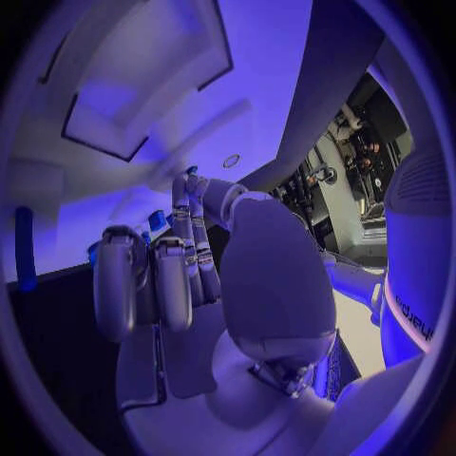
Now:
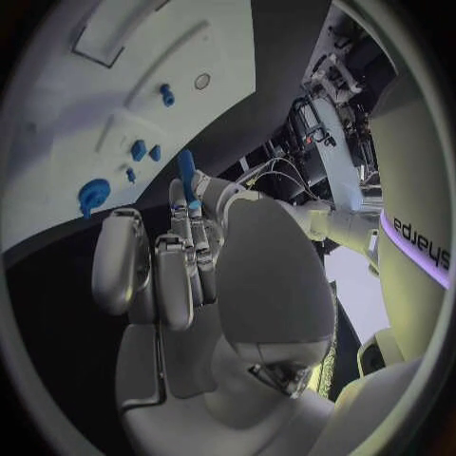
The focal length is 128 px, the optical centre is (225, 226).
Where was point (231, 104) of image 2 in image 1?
[251, 172]
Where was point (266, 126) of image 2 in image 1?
[277, 180]
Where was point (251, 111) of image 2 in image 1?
[267, 173]
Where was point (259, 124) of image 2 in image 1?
[271, 180]
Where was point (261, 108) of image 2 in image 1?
[276, 169]
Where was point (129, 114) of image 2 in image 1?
[149, 190]
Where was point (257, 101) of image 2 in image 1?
[275, 165]
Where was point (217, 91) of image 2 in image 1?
[241, 165]
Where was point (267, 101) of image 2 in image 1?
[283, 163]
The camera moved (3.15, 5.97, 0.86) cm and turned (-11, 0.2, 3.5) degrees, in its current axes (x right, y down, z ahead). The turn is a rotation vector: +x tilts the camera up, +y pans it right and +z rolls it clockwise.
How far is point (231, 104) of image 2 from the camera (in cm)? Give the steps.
Match in image 1: (251, 172)
Lens distortion: too large to triangulate
Depth by eye ≈ 20.6 cm
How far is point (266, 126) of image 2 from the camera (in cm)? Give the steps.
Match in image 1: (277, 180)
Lens distortion: too large to triangulate
Depth by eye ≈ 39.8 cm
